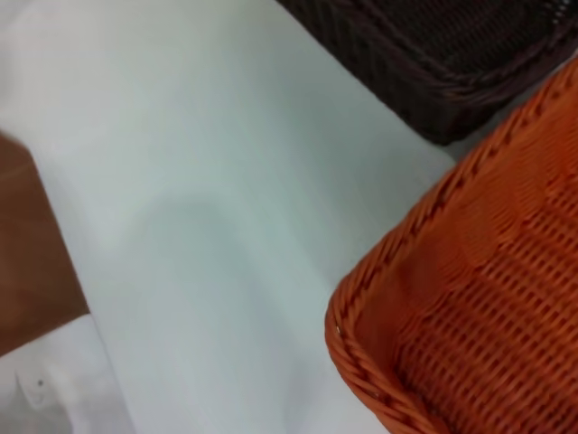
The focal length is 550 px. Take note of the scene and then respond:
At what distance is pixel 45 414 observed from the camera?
0.332 meters

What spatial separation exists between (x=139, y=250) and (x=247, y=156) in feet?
0.320

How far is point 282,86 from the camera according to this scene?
0.404 metres

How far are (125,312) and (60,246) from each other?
68 millimetres

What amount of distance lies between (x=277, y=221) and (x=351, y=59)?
123mm

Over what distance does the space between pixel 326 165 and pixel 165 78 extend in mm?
146

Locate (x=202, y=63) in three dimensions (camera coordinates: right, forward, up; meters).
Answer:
(-0.071, 0.419, 0.118)

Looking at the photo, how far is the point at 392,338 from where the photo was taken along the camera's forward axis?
0.306 metres

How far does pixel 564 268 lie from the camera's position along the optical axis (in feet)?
1.036

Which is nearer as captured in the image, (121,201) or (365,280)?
(365,280)

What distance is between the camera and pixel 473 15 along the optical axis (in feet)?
1.306

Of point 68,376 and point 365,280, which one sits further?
point 68,376

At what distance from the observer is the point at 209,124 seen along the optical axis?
1.309 feet

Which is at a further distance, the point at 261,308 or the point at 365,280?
the point at 261,308

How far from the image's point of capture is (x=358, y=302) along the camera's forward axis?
0.793 feet

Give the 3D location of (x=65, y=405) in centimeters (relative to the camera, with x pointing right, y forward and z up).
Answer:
(-13.9, 33.3, -11.3)

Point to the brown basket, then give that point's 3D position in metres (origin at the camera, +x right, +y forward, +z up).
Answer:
(442,53), at (0.104, 0.389, 0.116)

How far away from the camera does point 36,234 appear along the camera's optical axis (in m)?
0.379
